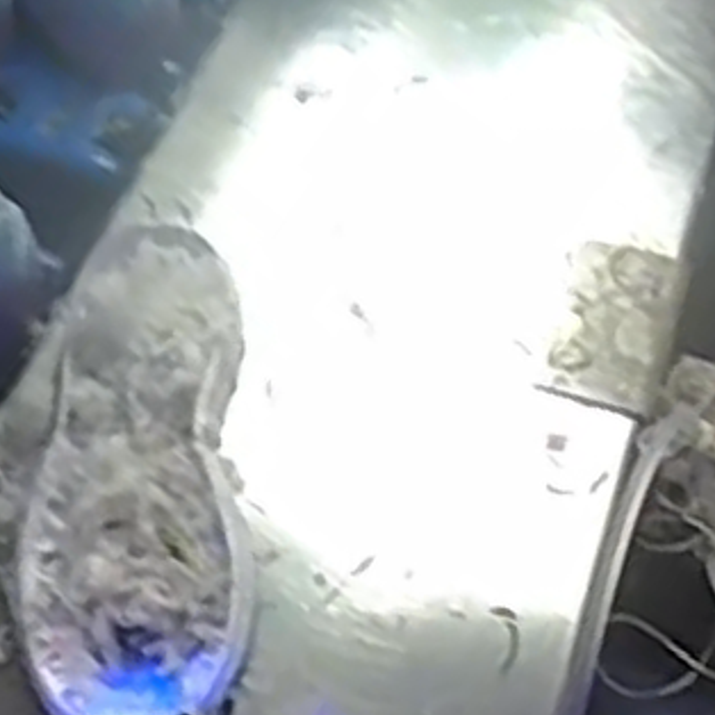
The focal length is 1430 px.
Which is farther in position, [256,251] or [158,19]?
[158,19]

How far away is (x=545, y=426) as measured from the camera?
565mm

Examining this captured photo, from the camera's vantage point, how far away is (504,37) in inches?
27.85

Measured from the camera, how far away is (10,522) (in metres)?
0.53

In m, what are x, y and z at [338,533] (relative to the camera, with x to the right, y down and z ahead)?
(-0.007, 0.067, 0.538)

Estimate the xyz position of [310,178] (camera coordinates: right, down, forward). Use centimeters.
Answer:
(-2.1, -8.0, 64.0)

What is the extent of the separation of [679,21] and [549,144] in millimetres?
106

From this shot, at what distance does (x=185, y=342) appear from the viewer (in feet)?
1.77

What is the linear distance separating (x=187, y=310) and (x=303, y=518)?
92 mm

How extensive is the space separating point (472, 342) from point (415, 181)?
9.4cm

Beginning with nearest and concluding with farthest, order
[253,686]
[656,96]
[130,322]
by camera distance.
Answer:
[253,686], [130,322], [656,96]

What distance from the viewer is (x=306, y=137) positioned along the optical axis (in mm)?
658

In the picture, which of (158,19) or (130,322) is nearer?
(130,322)

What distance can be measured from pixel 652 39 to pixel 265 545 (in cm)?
33.2

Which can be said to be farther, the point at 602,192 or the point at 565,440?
the point at 602,192

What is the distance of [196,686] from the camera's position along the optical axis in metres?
0.47

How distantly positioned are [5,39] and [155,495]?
288mm

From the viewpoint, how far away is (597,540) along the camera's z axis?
1.747 feet

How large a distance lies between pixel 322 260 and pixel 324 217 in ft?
0.08

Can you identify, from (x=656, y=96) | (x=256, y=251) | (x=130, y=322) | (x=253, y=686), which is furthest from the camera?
(x=656, y=96)

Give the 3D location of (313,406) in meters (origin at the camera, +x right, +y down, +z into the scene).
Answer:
(-0.018, 0.019, 0.564)

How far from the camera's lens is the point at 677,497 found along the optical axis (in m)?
0.62

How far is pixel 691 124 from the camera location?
670 millimetres
